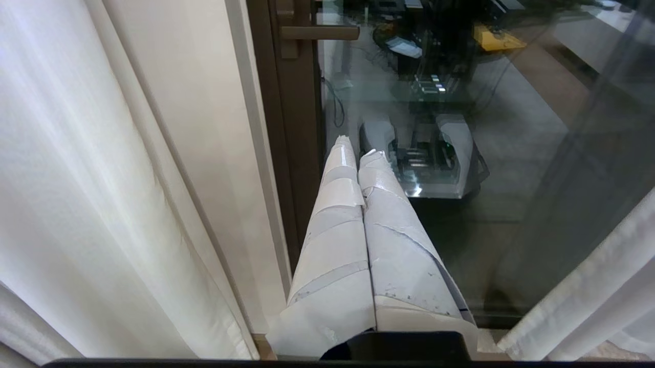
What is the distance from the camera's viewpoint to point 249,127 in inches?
21.01

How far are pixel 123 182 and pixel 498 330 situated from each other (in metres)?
1.230

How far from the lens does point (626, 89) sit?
22.06 inches

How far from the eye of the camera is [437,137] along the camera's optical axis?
26.03 inches

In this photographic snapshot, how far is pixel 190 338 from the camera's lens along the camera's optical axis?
29.09 inches

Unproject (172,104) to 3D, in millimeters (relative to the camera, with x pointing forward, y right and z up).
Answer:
(503, -243, 137)

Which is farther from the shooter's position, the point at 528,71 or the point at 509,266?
the point at 509,266

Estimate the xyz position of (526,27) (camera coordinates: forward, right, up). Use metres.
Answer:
(0.506, 0.306, 0.259)

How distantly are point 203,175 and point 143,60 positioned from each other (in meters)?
0.217

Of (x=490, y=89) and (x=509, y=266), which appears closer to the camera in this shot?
(x=490, y=89)

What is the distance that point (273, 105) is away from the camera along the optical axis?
0.605 metres

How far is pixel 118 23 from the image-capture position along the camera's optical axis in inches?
16.48

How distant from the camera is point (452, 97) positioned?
598mm

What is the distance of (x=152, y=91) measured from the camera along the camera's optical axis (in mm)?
488

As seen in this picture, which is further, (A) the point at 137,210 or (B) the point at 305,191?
(B) the point at 305,191

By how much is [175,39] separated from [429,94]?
0.422m

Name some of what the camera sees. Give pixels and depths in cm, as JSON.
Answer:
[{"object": "door handle", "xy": [317, 32], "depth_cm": 51.6}]

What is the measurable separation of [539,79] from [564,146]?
0.571 feet
